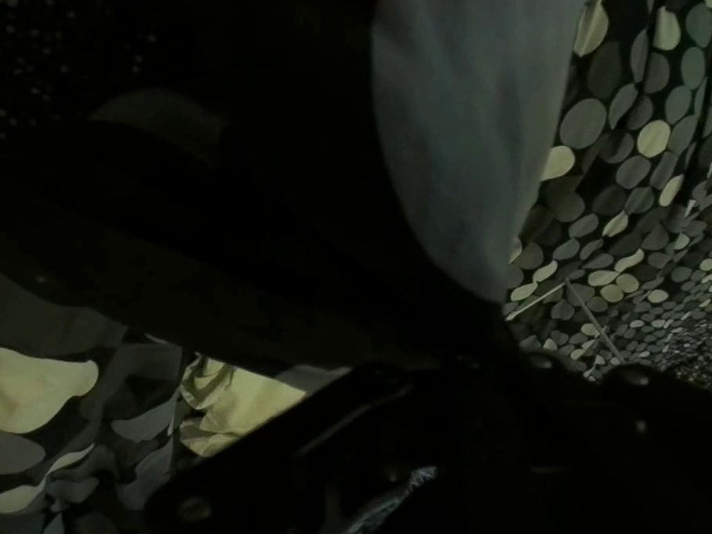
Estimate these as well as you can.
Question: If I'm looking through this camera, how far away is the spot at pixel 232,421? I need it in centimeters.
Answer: Somewhere near 69.1 centimeters.

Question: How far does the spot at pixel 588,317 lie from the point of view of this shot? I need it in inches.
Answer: 35.1 inches or so.

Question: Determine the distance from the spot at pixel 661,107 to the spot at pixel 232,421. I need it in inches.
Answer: Somewhere around 23.5 inches.

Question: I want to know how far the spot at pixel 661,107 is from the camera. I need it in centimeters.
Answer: 61.2 centimeters.

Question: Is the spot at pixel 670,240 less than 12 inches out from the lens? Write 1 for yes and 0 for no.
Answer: 0

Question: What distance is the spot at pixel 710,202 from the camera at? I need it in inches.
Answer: Roughly 30.1 inches.

